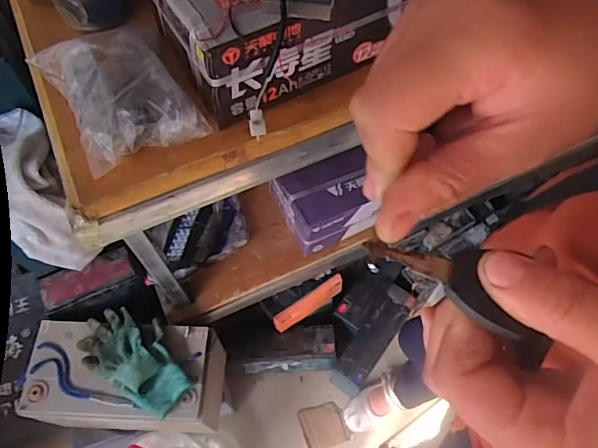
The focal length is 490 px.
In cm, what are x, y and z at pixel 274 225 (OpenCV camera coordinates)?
(-5.4, 0.3, 108.0)

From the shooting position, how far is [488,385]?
0.564 ft

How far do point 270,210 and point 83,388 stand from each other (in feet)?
1.684

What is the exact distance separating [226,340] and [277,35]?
29.85 inches

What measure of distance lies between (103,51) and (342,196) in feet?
1.723

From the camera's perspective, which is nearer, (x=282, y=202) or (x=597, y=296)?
(x=597, y=296)

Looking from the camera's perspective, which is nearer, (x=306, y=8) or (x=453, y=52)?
(x=453, y=52)

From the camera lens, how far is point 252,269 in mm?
1025

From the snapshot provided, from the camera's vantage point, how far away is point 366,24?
2.013ft

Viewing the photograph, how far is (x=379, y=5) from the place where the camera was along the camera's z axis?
59.9 cm

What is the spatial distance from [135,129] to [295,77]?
8.19 inches

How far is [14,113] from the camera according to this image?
2.697 feet

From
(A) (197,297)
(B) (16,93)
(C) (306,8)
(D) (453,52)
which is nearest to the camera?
(D) (453,52)

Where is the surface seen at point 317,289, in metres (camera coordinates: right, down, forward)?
(0.043, 0.151, 1.123)

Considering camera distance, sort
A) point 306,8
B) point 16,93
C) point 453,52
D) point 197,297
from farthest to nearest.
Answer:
point 197,297, point 16,93, point 306,8, point 453,52

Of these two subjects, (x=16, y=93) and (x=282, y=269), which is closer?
(x=16, y=93)

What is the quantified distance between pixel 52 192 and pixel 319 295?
60.3cm

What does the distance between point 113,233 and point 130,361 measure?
0.329 metres

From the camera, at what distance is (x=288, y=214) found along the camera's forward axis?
1024 mm

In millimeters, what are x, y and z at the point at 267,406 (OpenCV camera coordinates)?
(-81, 472, 1259)

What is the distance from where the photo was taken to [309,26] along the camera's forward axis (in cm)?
55.8

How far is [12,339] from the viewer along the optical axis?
1.174 meters

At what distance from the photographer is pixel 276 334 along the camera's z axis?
116.3 centimetres
